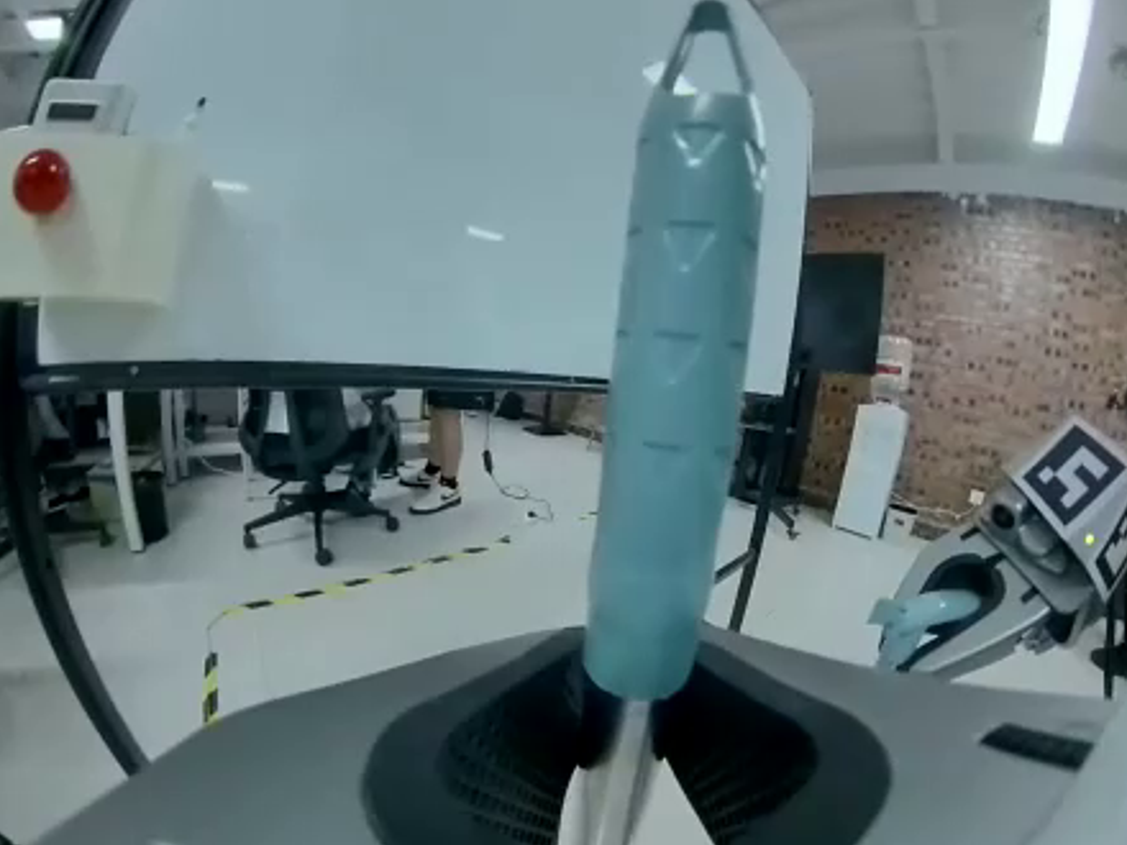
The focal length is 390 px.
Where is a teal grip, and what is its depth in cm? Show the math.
Position in the image: (672, 428)
Endpoints: (614, 343), (747, 359)
Apparent size = sqrt((747 - 614)^2 + (359 - 343)^2) = 134 px
Physical size: about 2.4 cm
Distance from the camera = focal length * physical size / apparent size = 390 * 2.4 / 134 = 7.0 cm
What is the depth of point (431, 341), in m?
0.32
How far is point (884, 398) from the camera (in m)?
2.21
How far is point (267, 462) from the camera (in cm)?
116.1
